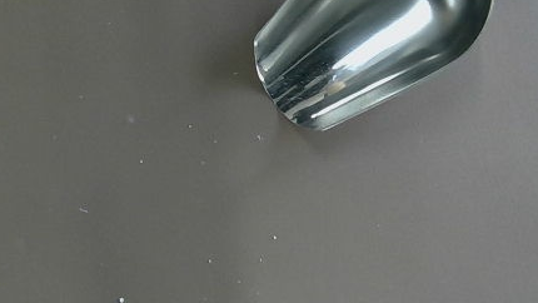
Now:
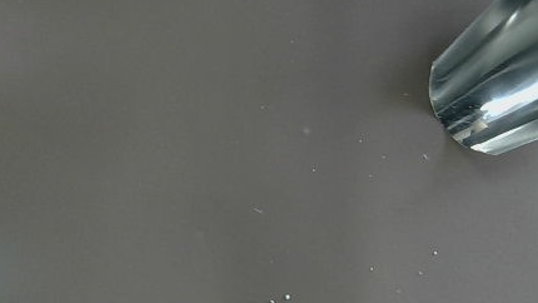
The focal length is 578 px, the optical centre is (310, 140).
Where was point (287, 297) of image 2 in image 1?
[121, 300]
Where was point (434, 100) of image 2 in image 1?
[265, 72]
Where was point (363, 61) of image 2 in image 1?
[188, 40]
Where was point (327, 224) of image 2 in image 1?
[159, 218]
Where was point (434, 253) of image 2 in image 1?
[274, 238]
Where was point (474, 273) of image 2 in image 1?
[316, 255]
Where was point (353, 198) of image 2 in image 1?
[186, 187]
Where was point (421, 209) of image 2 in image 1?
[257, 193]
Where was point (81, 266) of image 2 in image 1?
out of view
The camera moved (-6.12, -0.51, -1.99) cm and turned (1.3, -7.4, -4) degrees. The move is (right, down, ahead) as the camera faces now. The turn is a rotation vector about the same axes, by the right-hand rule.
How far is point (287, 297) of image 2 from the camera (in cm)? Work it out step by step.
In image 1: (121, 300)
Lens distortion: small
Corrected for the turn = (121, 300) rotated by (-1.3, 7.4, 4) degrees = (189, 298)
Parallax in x = 189 − 287 = -98 px
Pixels from centre = 189 − 310 = -121 px
Depth = (focal length × move right − pixels from centre × move ahead) ÷ parallax = (578 × (-6.12) − (-121) × (-1.99)) ÷ (-98) = (-3537.36 − 240.79) ÷ (-98) = -3778.15 ÷ (-98) = 38.6 cm
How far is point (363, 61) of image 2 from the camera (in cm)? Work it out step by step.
In image 1: (188, 40)
Lens distortion: small
Corrected for the turn = (188, 40) rotated by (-1.3, 7.4, 4) degrees = (271, 50)
Parallax in x = 271 − 363 = -92 px
Pixels from centre = 271 − 310 = -39 px
Depth = (focal length × move right − pixels from centre × move ahead) ÷ parallax = (578 × (-6.12) − (-39) × (-1.99)) ÷ (-92) = (-3537.36 − 77.61) ÷ (-92) = -3614.97 ÷ (-92) = 39.3 cm
